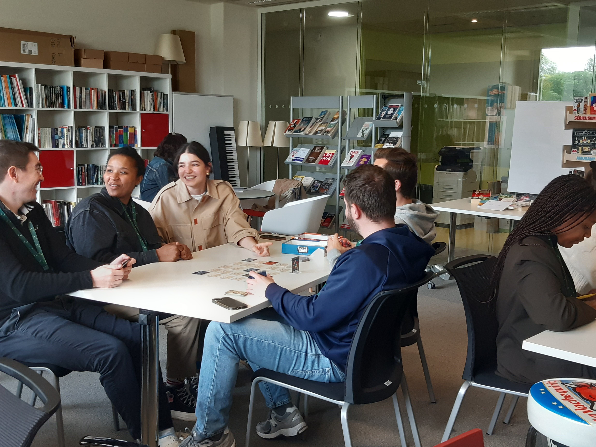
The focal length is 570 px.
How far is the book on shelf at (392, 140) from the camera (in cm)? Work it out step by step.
Edges: (384, 142), (401, 142)
Real size: about 19.2 cm
Size in the image = 401 - 384 = 17 px
Depth = focal length * real size / size in the image = 570 * 19.2 / 17 = 643.8 cm
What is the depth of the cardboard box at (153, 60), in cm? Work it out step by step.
Edges: (145, 59), (162, 60)
Real size: about 21.0 cm
Size in the image = sqrt((162 - 145)^2 + (60 - 59)^2) = 17 px
Depth = focal length * real size / size in the image = 570 * 21.0 / 17 = 704.1 cm
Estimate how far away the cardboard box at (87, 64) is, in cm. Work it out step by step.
Edges: (74, 62), (103, 64)
Real size: about 31.1 cm
Size in the image = sqrt((103 - 74)^2 + (64 - 62)^2) = 29 px
Depth = focal length * real size / size in the image = 570 * 31.1 / 29 = 611.3 cm
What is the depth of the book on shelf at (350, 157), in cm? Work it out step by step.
Edges: (357, 149), (345, 168)
Real size: about 26.1 cm
Size in the image = sqrt((357 - 345)^2 + (168 - 149)^2) = 22 px
Depth = focal length * real size / size in the image = 570 * 26.1 / 22 = 676.2 cm
